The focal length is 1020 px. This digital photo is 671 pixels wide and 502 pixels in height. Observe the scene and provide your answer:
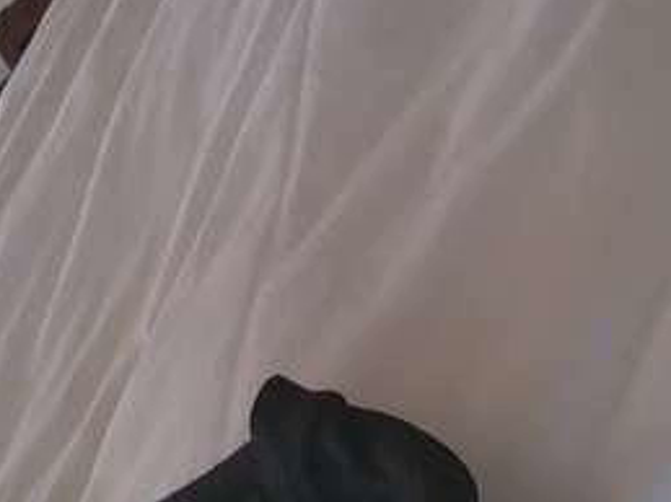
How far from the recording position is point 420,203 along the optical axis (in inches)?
13.46

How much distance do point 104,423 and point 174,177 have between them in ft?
0.512

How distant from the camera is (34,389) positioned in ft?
1.726

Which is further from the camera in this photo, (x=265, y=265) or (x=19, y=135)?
(x=19, y=135)

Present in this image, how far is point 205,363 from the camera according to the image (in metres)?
0.379

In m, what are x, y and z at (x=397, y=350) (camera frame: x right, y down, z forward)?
(0.019, 0.030, 0.300)

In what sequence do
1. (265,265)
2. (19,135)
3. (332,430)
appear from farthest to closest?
1. (19,135)
2. (265,265)
3. (332,430)

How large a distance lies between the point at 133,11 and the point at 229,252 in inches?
17.77

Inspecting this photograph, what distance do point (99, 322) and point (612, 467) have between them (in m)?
0.349

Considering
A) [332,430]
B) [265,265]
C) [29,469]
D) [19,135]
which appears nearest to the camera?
[332,430]

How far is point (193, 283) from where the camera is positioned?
0.437m

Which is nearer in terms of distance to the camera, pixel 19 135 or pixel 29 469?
pixel 29 469

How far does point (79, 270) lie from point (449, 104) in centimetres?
28.2

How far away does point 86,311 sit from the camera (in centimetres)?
53.9

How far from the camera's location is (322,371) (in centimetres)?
31.9

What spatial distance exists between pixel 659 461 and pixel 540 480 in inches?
1.22

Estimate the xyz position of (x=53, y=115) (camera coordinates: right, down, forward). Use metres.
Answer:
(-0.214, -0.102, 0.792)

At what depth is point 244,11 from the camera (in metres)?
0.607

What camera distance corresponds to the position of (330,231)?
0.373 m

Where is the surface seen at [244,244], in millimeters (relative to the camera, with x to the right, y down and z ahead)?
(-37, -2, 420)

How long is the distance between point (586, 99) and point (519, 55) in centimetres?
5.2

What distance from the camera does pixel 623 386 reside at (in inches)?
9.21

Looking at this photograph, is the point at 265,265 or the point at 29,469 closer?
the point at 265,265
